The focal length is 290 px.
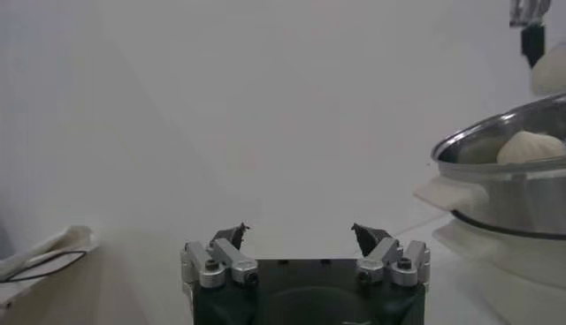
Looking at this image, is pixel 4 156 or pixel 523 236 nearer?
pixel 523 236

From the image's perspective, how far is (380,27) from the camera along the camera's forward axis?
60.5 centimetres

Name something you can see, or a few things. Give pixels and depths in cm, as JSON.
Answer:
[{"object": "baozi", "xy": [528, 147], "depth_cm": 37.6}]

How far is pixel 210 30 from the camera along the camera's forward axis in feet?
1.929

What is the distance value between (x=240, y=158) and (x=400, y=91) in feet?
1.227

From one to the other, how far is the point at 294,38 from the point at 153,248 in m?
0.559

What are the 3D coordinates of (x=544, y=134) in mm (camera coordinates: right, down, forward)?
(369, -41, 409)

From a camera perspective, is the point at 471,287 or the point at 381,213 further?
the point at 381,213

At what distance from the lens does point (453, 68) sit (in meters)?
0.623

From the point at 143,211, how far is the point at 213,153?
0.678ft

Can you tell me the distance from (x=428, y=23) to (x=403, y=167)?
0.309 meters

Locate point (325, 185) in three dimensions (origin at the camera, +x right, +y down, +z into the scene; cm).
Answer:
(9.1, 4.8, 65.3)

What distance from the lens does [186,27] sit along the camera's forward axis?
58.4cm

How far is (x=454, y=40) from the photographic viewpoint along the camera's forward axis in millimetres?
614

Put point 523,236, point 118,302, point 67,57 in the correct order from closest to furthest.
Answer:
point 523,236
point 67,57
point 118,302

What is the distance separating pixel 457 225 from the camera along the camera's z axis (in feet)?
1.173

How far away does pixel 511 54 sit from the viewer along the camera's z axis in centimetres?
62.3

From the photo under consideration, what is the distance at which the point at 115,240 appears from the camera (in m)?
0.656
